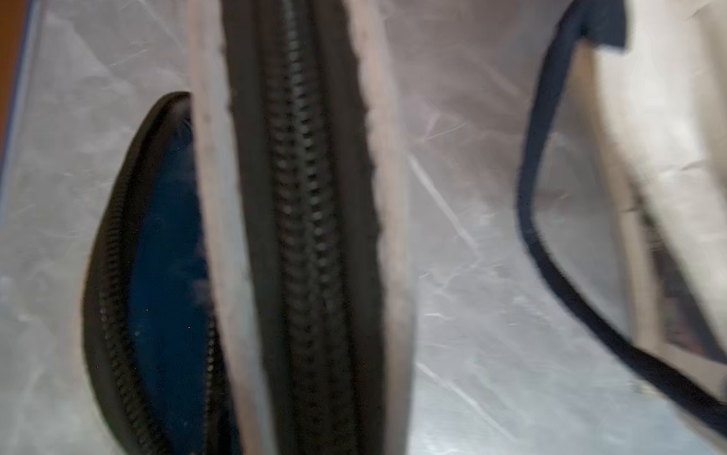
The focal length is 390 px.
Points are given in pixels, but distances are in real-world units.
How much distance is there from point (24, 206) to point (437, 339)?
1.480 ft

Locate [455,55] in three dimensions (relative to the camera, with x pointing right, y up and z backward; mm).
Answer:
(93, 166, -410)

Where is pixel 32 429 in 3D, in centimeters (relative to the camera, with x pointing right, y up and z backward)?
(-33.8, -19.3, -37.1)

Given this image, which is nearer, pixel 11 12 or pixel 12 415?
pixel 12 415

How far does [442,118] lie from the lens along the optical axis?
1.325 feet

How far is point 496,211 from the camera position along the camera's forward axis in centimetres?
39.6

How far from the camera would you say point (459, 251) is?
1.287ft

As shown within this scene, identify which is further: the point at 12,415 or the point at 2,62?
the point at 2,62

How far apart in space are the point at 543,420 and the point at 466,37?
363mm

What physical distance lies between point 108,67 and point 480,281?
0.444 meters

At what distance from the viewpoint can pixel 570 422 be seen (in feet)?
1.251

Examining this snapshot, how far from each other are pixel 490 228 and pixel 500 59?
16.4cm

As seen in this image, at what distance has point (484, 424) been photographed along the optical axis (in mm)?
379

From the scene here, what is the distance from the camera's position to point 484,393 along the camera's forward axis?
0.381 m

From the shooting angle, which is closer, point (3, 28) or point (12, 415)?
point (12, 415)

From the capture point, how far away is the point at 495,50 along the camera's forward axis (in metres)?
0.412

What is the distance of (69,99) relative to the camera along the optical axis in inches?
15.75

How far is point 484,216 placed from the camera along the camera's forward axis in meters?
0.396

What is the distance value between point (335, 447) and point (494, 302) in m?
0.360

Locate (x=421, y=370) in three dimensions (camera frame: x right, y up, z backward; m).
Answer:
(0.055, -0.131, -0.382)

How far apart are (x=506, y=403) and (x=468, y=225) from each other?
164mm
